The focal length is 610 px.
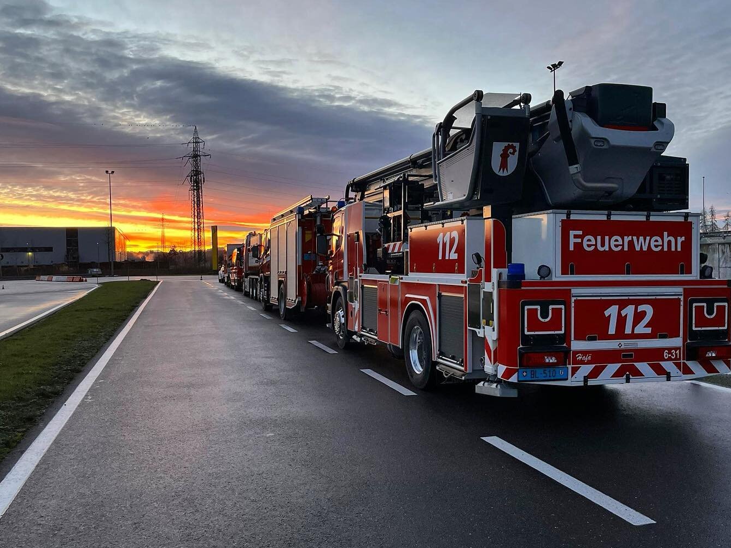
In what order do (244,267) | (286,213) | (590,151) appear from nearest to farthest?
(590,151) → (286,213) → (244,267)

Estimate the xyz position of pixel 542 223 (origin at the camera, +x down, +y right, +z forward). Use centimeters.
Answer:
(-48, 171, 594)

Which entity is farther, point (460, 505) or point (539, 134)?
point (539, 134)

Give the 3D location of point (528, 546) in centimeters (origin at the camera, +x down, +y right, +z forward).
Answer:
(155, 93, 352)

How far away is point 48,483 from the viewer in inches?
178

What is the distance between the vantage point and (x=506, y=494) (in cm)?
430

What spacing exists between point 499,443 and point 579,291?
1.62 meters

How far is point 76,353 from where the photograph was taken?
36.1ft

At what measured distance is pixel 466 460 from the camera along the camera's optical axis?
505 cm

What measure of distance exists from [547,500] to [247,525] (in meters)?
2.00

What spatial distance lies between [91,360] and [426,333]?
6290 mm

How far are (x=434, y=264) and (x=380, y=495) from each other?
339cm

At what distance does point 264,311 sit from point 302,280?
516 centimetres

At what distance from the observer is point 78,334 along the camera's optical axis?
45.3 feet

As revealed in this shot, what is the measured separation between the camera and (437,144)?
295 inches

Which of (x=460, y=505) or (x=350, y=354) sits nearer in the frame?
(x=460, y=505)

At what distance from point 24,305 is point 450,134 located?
22.4 m

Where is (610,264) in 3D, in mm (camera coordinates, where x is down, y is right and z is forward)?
(-88, 2384, 6012)

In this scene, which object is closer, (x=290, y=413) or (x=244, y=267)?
(x=290, y=413)

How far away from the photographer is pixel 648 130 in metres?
6.00

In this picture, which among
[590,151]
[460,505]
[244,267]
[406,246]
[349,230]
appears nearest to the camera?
[460,505]

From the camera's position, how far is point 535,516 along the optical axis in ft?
12.9

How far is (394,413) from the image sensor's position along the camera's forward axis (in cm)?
663
